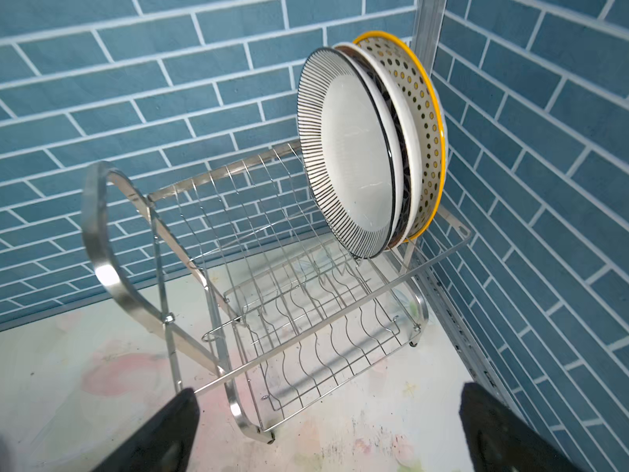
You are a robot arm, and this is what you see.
<question>Is it an upward or downward move in the gripper's image to point at the yellow-rimmed dotted plate at 391,51?</question>
<answer>up</answer>
<question>The yellow-rimmed dotted plate at 391,51: left or right of the hand?</question>
<answer>right</answer>
<question>Tell me whether the jaws would still fall short of the yellow-rimmed dotted plate at 391,51 once pushed 30 centimeters along their axis.</question>
<answer>no</answer>
